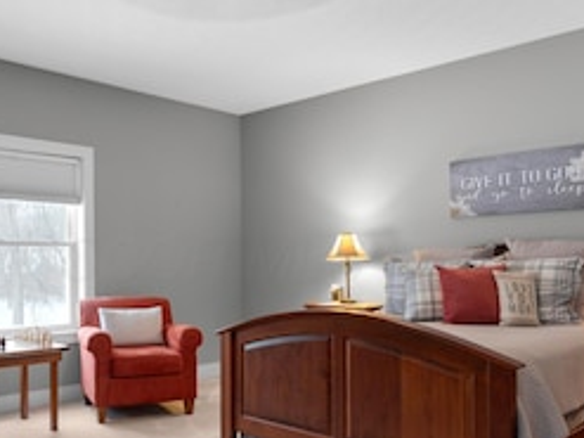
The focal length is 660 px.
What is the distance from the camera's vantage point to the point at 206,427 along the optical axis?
4214 millimetres

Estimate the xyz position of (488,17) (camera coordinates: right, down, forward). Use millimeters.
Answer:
(1158, -1206, 4302)

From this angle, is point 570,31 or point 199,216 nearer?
point 570,31

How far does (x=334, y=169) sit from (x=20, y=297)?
2.83 meters

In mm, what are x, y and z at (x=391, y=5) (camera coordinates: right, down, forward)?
(546, -1220, 4033)

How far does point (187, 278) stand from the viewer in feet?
19.6

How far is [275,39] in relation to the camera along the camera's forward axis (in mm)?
4486

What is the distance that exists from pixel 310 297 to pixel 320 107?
168 cm

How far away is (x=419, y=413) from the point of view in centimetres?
284

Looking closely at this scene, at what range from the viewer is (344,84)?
569 centimetres

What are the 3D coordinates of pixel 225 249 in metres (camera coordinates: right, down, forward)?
(-0.67, 0.31, 6.37)

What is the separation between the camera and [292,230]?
20.2 feet

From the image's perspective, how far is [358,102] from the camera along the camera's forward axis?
5.77 metres

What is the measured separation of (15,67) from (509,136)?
359 centimetres

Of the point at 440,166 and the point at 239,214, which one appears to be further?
the point at 239,214

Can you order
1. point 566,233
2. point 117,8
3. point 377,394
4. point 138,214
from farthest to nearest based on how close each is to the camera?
point 138,214
point 566,233
point 117,8
point 377,394

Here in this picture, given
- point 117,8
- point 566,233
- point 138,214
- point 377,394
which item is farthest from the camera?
point 138,214

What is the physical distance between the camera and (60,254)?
5.14m

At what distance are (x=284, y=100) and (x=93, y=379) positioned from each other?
3099 millimetres

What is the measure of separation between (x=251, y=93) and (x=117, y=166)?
1336mm

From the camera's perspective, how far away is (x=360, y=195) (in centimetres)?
571

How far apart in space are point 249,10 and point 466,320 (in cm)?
221
